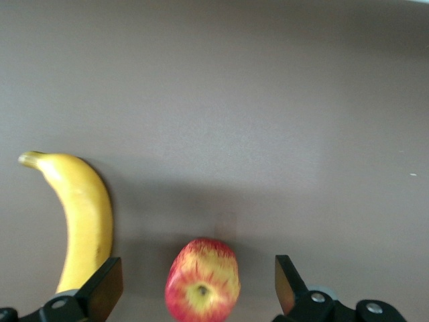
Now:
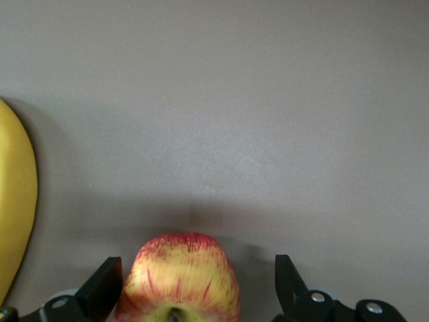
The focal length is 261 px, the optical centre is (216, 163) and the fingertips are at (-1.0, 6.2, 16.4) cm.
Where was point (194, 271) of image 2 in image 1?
[221, 269]
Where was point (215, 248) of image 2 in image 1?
[233, 258]
